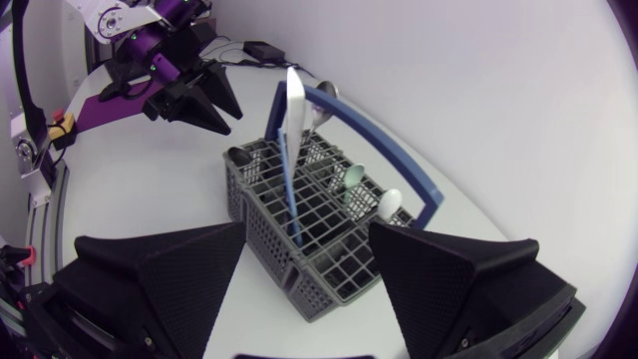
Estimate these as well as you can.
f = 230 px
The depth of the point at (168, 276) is 5 cm.
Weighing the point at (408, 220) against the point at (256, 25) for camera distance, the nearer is the point at (408, 220).
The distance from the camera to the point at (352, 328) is 24 cm.
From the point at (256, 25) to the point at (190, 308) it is 147 cm.
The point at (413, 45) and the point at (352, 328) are 69 cm apart.
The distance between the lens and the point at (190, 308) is 5 cm.
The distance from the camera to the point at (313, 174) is 27 cm.
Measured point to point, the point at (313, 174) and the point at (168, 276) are 23 cm apart.
